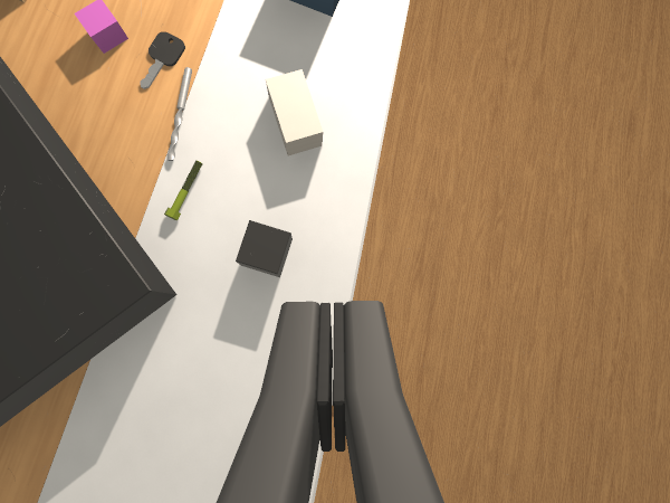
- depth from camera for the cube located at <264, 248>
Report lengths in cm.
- 31.5 cm
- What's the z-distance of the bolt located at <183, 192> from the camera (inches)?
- 13.3 in
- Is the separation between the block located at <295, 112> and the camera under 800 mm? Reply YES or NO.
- YES
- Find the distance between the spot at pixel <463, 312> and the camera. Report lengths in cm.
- 118.4 cm
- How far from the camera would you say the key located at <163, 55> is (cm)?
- 35.6 cm
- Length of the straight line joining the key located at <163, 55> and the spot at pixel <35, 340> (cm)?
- 22.0 cm
